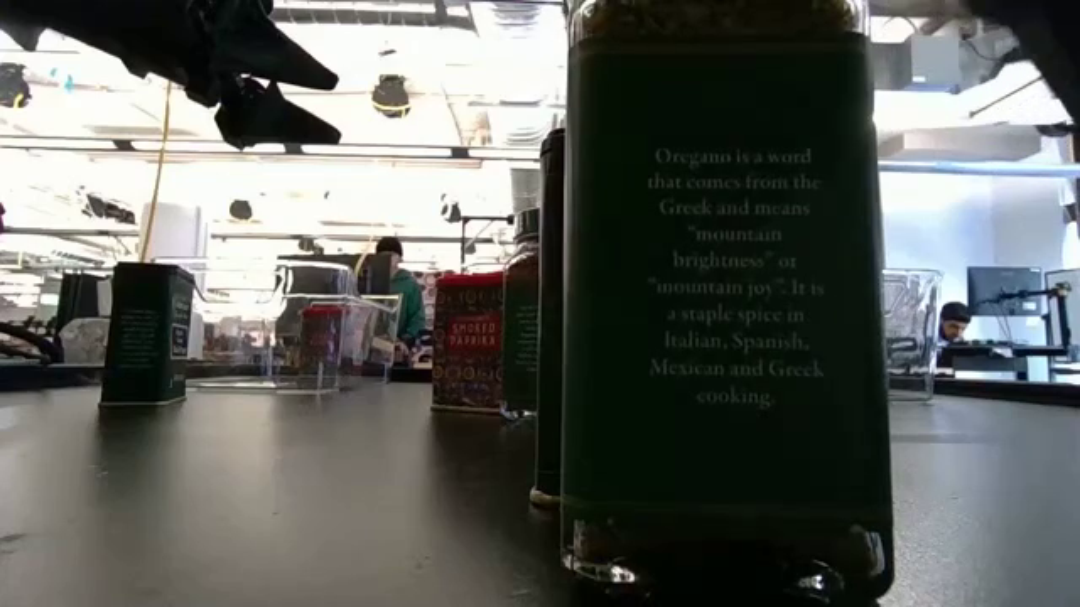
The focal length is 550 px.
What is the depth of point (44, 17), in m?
0.372
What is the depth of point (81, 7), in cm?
36.5
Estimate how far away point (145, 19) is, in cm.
37.2
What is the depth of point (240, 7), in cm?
35.5
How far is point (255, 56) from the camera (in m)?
0.362
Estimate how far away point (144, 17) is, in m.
0.372
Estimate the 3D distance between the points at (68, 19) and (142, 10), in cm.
5.0
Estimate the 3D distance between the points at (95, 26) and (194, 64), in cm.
6.2
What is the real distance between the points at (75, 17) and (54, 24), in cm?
2.2
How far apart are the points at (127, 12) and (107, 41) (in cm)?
2.7
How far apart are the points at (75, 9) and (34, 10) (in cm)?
3.0
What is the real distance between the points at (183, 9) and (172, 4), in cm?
0.6
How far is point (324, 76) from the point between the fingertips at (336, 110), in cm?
4.4
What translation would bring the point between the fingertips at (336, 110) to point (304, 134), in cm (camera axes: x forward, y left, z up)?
2.7, 3.7, -1.0
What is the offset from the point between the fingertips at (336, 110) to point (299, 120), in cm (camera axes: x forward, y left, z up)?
2.9, 4.2, 0.2
